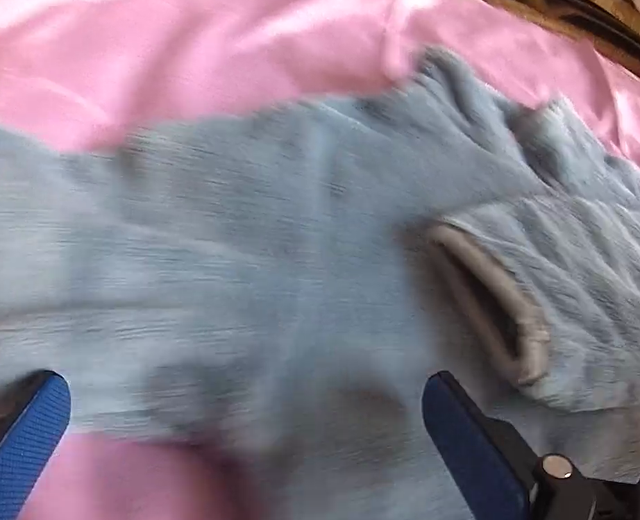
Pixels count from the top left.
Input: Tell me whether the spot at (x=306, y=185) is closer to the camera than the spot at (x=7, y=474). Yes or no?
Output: No.
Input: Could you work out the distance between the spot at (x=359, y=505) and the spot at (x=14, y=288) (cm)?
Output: 11.2 centimeters.
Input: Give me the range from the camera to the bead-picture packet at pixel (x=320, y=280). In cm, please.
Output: Not in view.
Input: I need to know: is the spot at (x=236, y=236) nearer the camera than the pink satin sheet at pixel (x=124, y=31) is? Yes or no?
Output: Yes.
